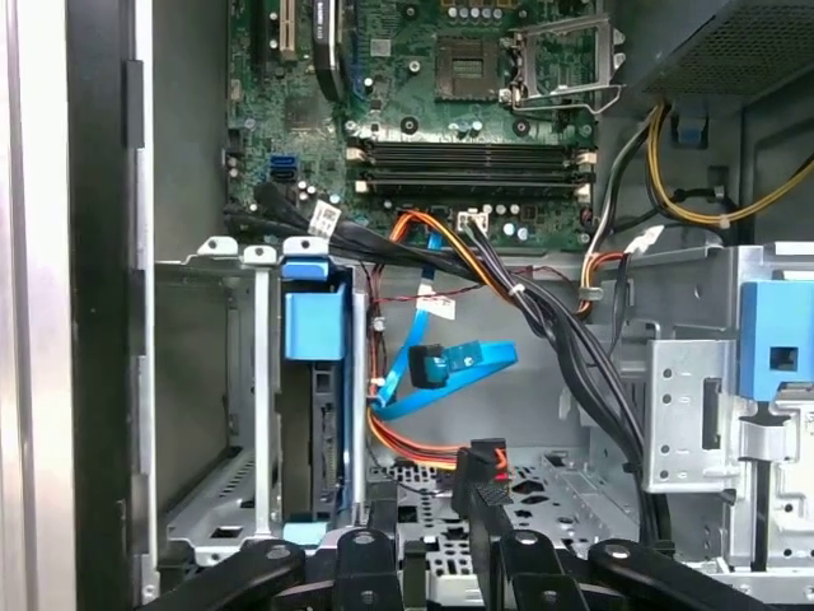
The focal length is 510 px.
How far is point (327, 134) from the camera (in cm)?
33.3
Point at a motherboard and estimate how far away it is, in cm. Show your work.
Location: (372, 105)
Endpoints: (229, 126), (594, 126)
Apparent size = 594 - 229 = 365 px
Physical size ≈ 24.2 cm
Depth = focal length · physical size / apparent size = 510 · 24.2 / 365 = 33.8 cm
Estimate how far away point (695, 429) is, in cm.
19.7
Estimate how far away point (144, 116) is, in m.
0.183
